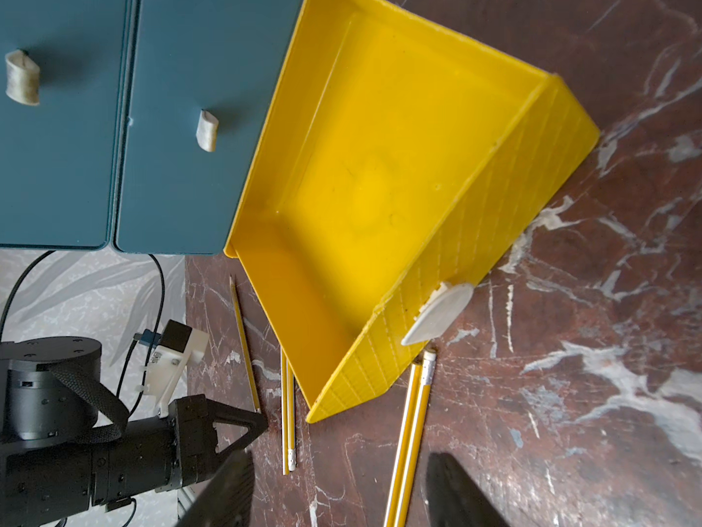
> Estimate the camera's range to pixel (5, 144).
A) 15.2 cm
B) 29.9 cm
A) 15.2 cm
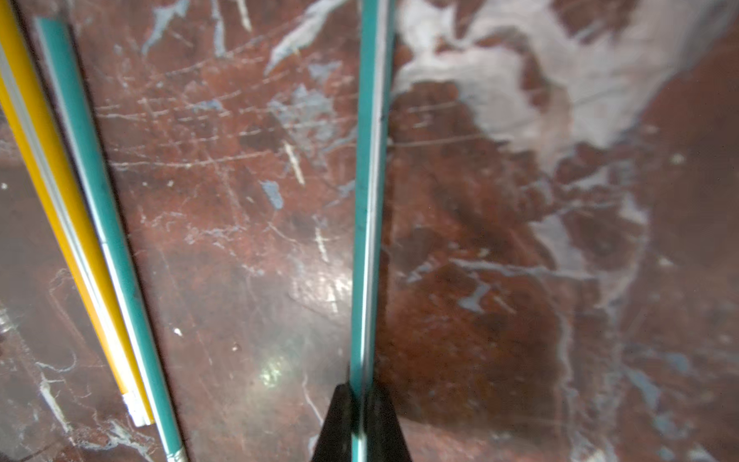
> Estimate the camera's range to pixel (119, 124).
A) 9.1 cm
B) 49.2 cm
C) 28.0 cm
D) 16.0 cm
A) 9.1 cm
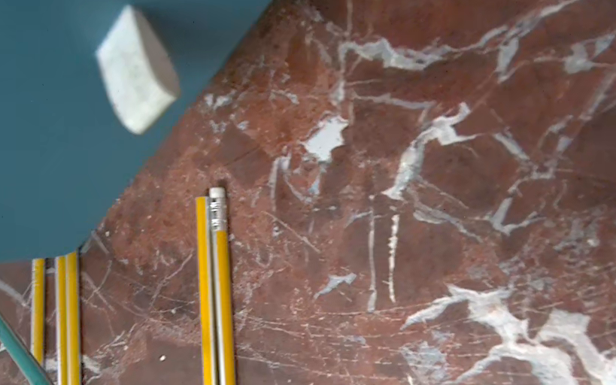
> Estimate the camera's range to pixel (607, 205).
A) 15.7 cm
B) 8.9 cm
A) 15.7 cm
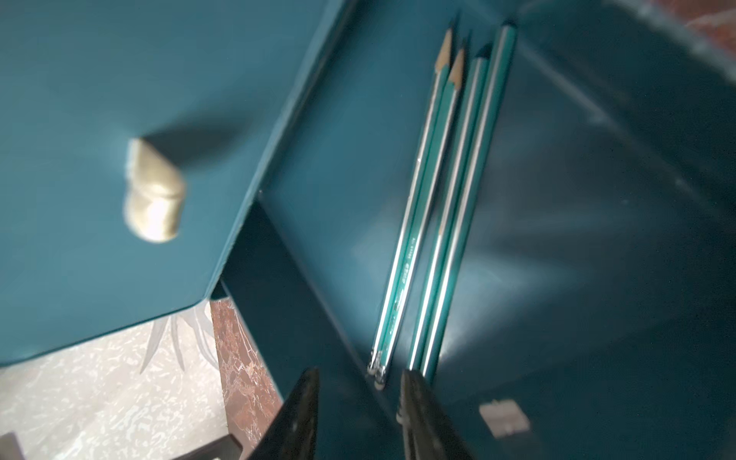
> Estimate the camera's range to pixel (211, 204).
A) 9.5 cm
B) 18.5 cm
A) 9.5 cm
